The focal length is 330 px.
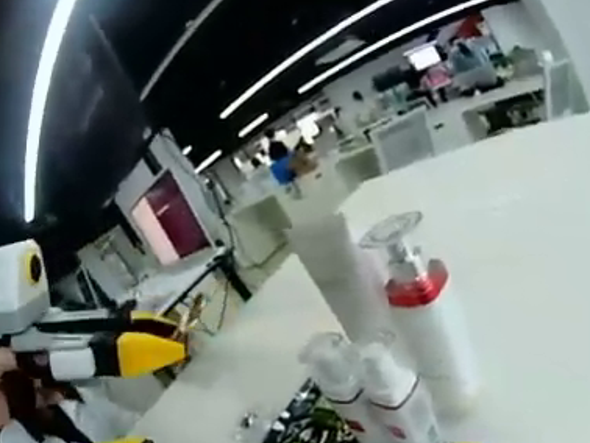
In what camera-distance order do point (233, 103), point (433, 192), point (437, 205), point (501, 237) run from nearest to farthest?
point (501, 237), point (437, 205), point (433, 192), point (233, 103)

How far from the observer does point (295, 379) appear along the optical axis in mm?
378

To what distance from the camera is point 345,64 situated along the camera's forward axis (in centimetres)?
497.0

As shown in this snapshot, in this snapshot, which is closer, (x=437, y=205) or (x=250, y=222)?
(x=437, y=205)

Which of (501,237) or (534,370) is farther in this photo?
(501,237)

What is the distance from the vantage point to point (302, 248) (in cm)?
23.9

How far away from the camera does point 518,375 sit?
20.7 cm

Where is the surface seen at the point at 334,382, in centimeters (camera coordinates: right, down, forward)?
(2.7, 10.2, 19.2)

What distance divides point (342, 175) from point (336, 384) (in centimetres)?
268.7

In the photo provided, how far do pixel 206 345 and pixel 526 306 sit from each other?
604 millimetres

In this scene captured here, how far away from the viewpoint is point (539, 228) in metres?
0.376

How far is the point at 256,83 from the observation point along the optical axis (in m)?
4.914

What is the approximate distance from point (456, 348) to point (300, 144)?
536.4cm

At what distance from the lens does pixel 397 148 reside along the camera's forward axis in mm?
1881

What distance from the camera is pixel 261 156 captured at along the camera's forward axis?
17.680ft

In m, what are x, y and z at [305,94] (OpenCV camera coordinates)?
(0.176, -2.133, 5.205)

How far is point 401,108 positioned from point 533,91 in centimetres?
290.4

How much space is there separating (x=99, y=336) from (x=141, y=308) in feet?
2.154

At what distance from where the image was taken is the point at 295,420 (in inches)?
11.88

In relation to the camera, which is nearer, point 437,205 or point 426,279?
point 426,279

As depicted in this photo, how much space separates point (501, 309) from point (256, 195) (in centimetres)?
341.9

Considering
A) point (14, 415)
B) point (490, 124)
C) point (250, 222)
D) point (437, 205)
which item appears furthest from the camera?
point (250, 222)

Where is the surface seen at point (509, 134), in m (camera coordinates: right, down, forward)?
(0.674, -0.316, 0.874)
